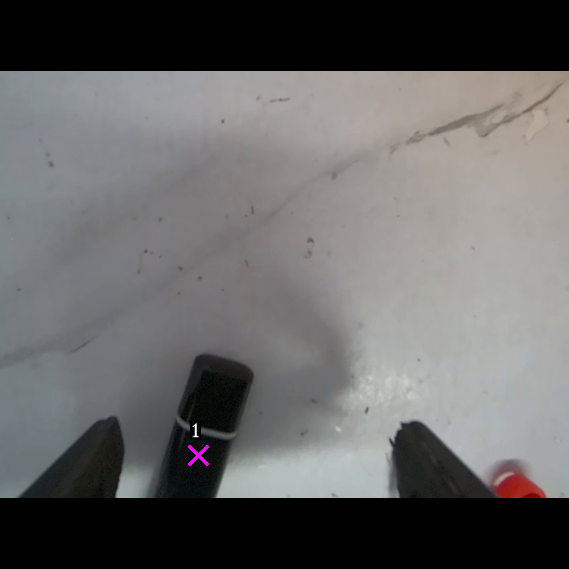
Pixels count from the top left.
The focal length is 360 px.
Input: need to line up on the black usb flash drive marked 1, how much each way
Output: 1.9 cm left, 0.6 cm down
